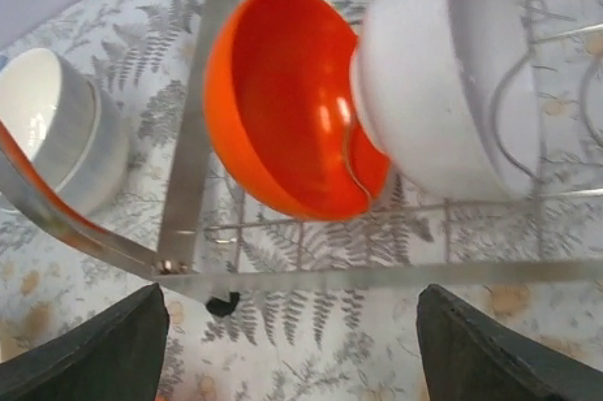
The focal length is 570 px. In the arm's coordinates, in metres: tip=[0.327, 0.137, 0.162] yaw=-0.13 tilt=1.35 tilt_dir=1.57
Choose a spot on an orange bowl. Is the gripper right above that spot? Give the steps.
Orange bowl: at (278, 99)
Spot straight below the gripper: (452, 386)
Offset right in the picture ≈ -0.043 m
Offset up in the picture ≈ 0.126 m
Picture right, in the arm's axes = (cos(yaw), sin(yaw)) = (cos(-0.13), sin(-0.13)) = (0.992, -0.130)
Picture up, in the arm's axes = (-sin(yaw), cos(yaw)) = (0.130, 0.992)
Move = offset right · picture right + offset up · picture up = -0.043 · (0.992, -0.130) + 0.126 · (0.130, 0.992) = (-0.026, 0.131) m
Goal = tip + move = (0.327, 0.137) + (-0.026, 0.131) = (0.301, 0.268) m
Length of the move = √((-0.026)² + 0.131²) = 0.134 m
Lined up (within 0.02 m)? 0.134 ≥ 0.02, so no
